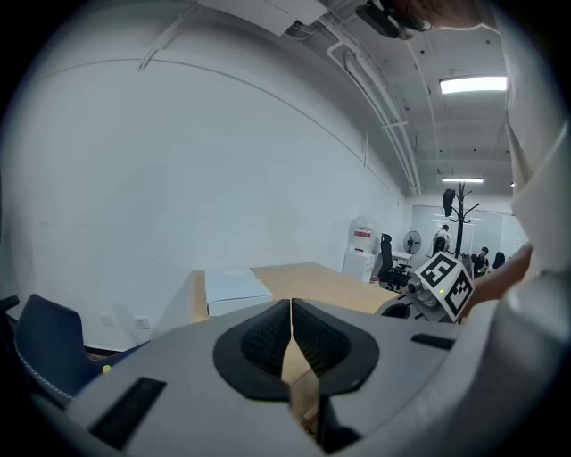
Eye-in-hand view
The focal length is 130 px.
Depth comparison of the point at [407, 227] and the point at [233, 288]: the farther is the point at [407, 227].
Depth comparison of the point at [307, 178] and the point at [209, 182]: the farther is the point at [307, 178].
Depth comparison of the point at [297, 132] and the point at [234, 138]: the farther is the point at [297, 132].
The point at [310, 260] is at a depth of 126.8 centimeters.
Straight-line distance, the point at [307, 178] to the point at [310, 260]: 76.8 centimeters.
